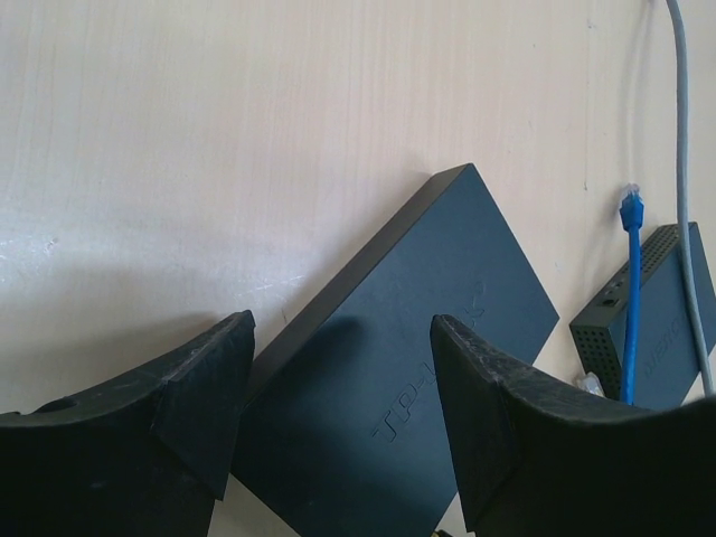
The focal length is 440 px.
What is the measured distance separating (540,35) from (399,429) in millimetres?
255

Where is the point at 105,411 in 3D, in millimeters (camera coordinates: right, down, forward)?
(-41, 22, 70)

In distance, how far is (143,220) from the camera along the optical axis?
0.143 m

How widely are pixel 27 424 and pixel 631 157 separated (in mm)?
386

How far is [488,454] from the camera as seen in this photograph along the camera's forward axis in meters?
0.089

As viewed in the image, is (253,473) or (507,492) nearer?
(507,492)

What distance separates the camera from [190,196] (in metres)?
0.151

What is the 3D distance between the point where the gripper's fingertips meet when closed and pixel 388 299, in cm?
2.4

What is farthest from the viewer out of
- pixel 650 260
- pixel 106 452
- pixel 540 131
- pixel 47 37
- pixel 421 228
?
pixel 650 260

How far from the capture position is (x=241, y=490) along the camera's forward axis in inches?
6.15

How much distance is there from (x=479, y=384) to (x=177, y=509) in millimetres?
68

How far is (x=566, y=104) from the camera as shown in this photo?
0.935 ft

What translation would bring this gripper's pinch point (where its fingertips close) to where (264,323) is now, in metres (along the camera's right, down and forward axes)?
(-0.030, 0.002, 0.014)

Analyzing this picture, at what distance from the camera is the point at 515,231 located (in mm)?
249

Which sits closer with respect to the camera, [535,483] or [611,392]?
[535,483]

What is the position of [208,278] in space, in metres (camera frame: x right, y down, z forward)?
(-0.053, 0.001, 0.153)

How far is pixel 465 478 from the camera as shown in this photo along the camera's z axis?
4.24 inches

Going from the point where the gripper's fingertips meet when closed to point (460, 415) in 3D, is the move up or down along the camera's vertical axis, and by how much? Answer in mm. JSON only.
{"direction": "down", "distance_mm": 20}

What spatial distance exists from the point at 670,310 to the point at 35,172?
36.0 centimetres

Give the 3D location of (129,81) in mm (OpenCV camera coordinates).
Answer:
(-76, -64, 142)

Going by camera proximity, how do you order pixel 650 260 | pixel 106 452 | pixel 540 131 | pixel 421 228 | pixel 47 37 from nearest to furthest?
pixel 106 452
pixel 47 37
pixel 421 228
pixel 540 131
pixel 650 260

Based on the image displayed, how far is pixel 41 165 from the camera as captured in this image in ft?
0.419

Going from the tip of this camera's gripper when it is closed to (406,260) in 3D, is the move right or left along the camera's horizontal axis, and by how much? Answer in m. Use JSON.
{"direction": "right", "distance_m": 0.024}

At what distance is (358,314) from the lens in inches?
6.23

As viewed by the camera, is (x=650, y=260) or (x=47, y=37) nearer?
(x=47, y=37)

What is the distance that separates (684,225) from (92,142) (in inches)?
14.08

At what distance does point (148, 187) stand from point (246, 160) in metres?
0.036
